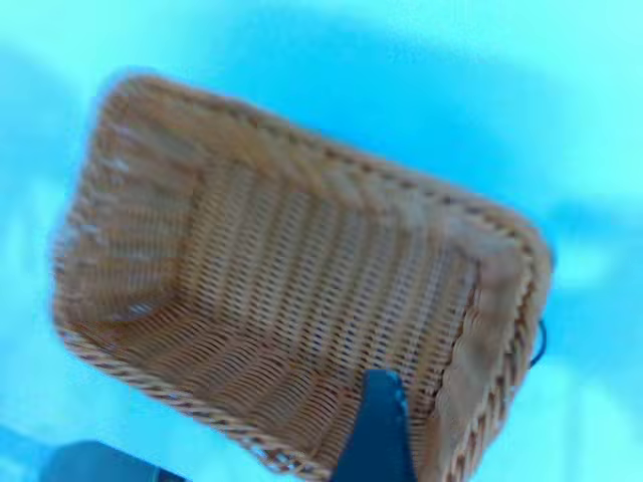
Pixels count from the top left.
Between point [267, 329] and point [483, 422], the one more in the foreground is point [483, 422].
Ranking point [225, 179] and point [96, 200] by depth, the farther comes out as point [225, 179].
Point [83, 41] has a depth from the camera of 55.5 centimeters.
